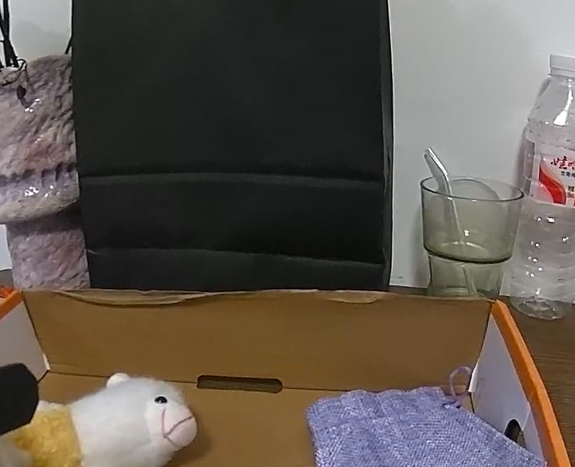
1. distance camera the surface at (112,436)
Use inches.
around 9.0 in
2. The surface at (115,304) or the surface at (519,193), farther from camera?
the surface at (519,193)
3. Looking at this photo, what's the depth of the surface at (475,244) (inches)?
around 15.5 in
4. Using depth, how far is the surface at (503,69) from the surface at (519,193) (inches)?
around 4.3 in
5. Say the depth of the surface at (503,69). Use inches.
around 16.3 in
